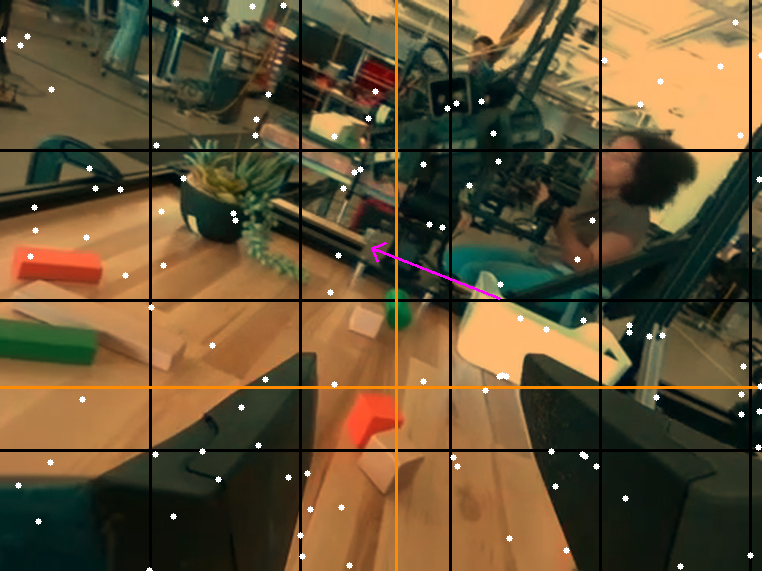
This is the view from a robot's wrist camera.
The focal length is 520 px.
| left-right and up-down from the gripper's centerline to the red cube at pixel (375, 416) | left by 0.017 meters / down by 0.166 meters |
